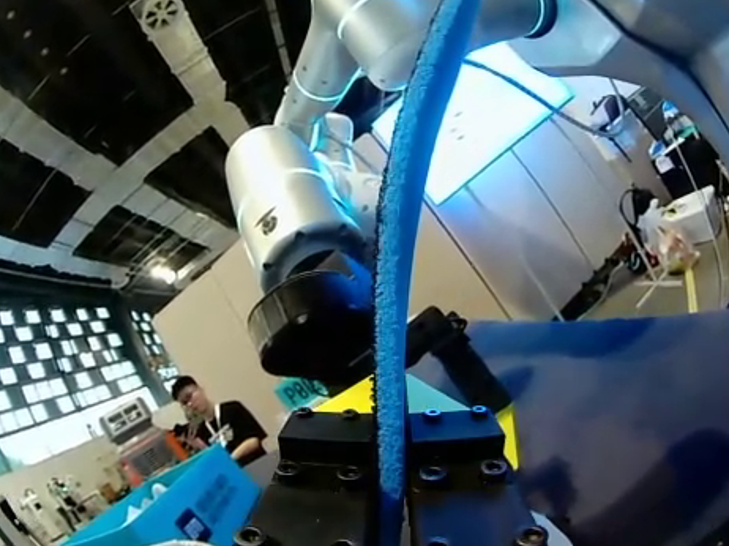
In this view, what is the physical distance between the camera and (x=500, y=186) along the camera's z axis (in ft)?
6.90

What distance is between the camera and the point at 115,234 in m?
5.50

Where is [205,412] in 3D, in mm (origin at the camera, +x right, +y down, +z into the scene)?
(-1033, 909, 1850)

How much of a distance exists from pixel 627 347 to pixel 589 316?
2.00 meters

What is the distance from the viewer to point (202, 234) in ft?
21.15

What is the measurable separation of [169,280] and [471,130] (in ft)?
22.80

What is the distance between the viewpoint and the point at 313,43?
13.73 inches

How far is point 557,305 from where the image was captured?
2.06m

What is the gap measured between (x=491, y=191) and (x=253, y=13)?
15.582 ft

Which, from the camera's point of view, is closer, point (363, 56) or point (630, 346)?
point (630, 346)

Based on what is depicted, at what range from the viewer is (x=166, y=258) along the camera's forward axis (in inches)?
255.34

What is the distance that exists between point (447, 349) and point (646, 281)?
217.5cm

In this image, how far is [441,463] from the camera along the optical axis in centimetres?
7.2

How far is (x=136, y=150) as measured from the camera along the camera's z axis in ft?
14.23

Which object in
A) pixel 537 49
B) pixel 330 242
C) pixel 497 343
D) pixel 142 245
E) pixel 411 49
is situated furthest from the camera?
pixel 142 245

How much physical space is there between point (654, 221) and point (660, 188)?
20.99 inches

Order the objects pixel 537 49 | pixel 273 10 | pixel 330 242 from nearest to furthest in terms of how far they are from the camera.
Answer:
pixel 330 242 → pixel 537 49 → pixel 273 10

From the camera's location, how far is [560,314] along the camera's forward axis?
203.4cm

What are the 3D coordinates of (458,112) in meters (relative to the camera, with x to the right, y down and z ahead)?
(0.516, -0.895, 1.660)

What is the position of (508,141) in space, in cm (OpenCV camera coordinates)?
(77.4, -70.8, 157.9)

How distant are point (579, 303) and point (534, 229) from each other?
642mm

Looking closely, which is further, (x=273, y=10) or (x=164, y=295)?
(x=164, y=295)

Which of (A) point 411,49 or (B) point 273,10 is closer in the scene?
(A) point 411,49
